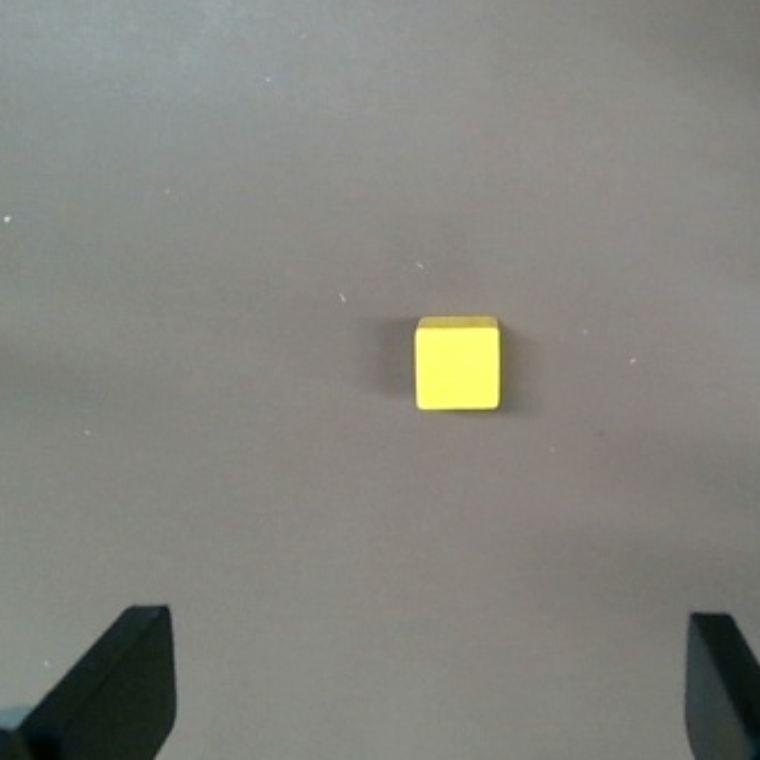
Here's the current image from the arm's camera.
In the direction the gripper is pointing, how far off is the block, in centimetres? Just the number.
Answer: 35.8
